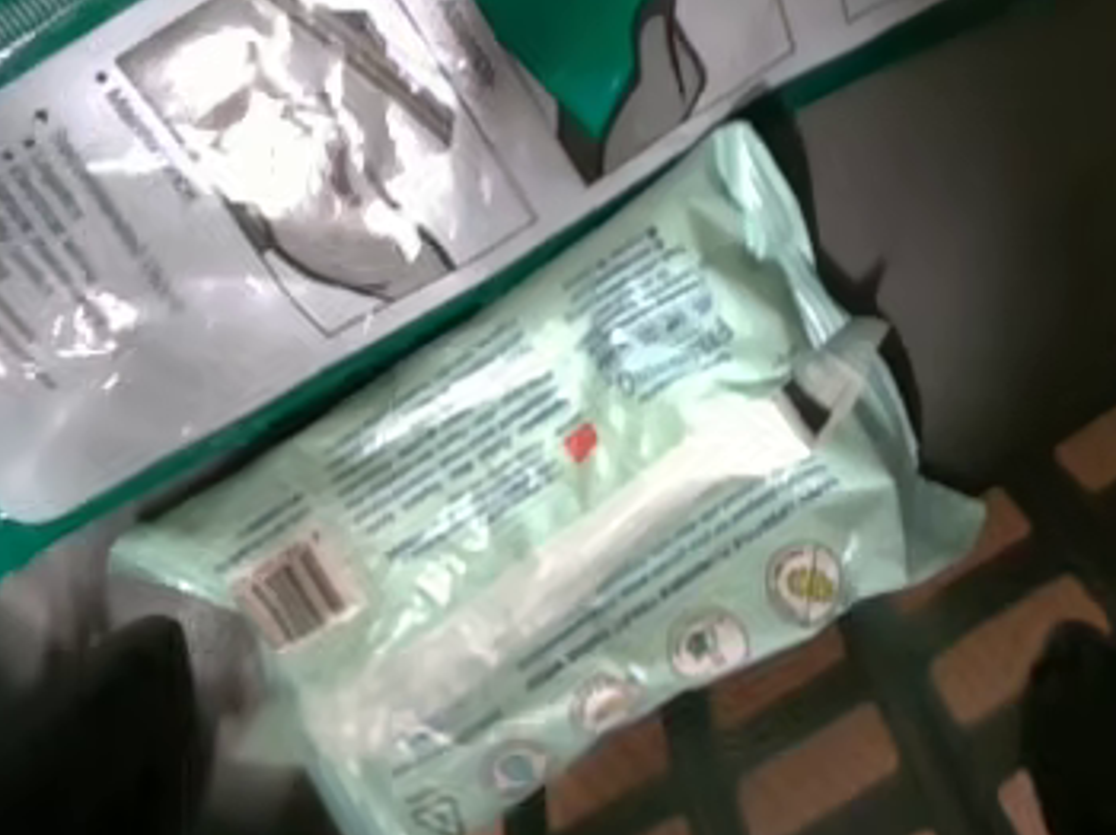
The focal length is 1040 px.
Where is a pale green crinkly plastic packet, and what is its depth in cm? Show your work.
Position in the image: (569, 530)
Opposite edges: (429, 346), (669, 699)
Size in the image = √((669 - 429)² + (699 - 346)²) = 427 px
Actual size ≈ 6.9 cm
Depth = focal length × actual size / size in the image = 1040 × 6.9 / 427 = 16.8 cm
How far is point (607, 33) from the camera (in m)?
0.149
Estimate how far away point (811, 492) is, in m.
0.163
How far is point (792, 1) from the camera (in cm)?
15.1
